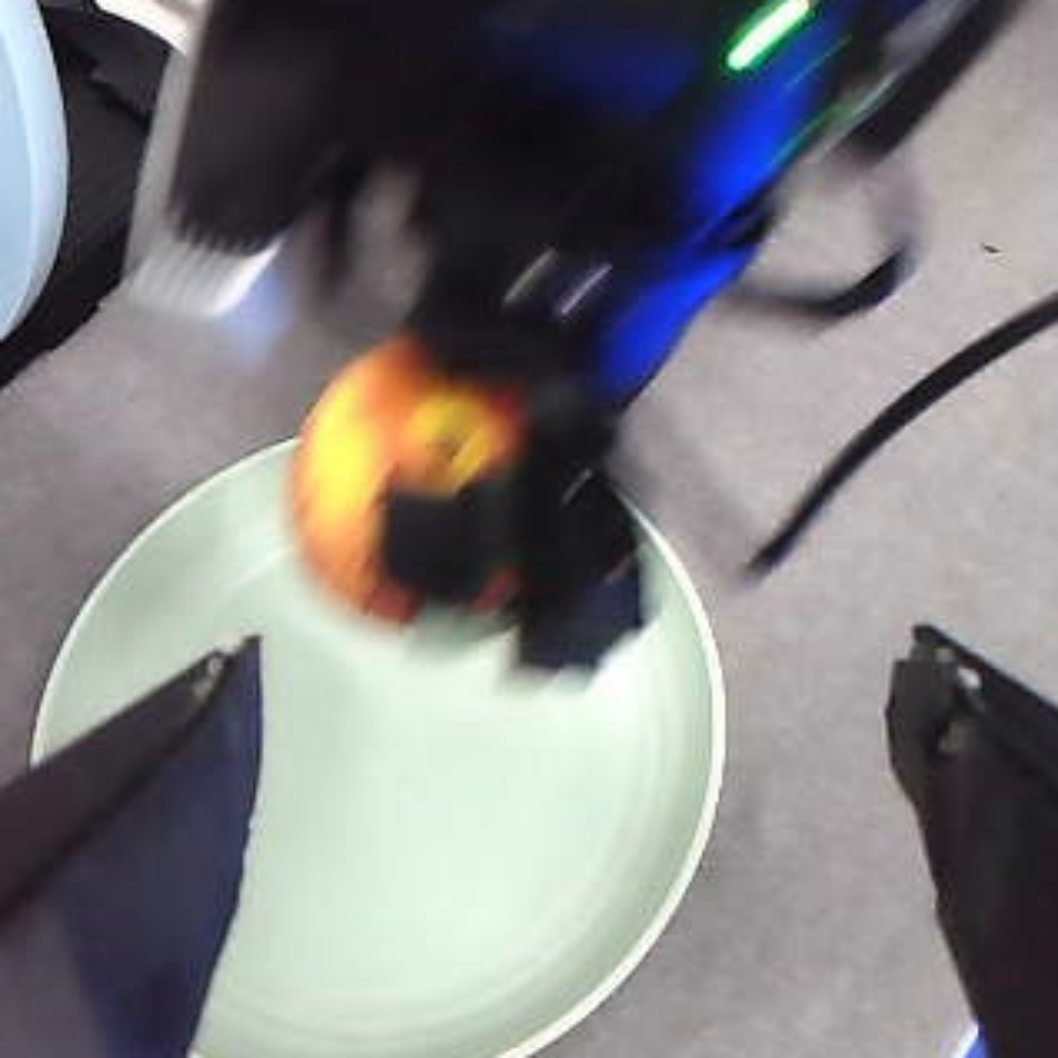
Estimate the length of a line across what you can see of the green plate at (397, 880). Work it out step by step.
Physical size ≈ 19.9 cm
Edge pixels: (251, 457), (554, 1038)
Size in the image = √((554 - 251)² + (1038 - 457)²) = 655 px
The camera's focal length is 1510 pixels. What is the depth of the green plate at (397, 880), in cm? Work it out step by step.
Distance from the camera = focal length × physical size / size in the image = 1510 × 19.9 / 655 = 45.9 cm
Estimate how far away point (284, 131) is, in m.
0.251
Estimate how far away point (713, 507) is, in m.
0.494
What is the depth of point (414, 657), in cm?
46.8
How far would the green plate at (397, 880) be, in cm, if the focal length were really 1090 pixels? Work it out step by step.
Distance from the camera = focal length × physical size / size in the image = 1090 × 19.9 / 655 = 33.1 cm
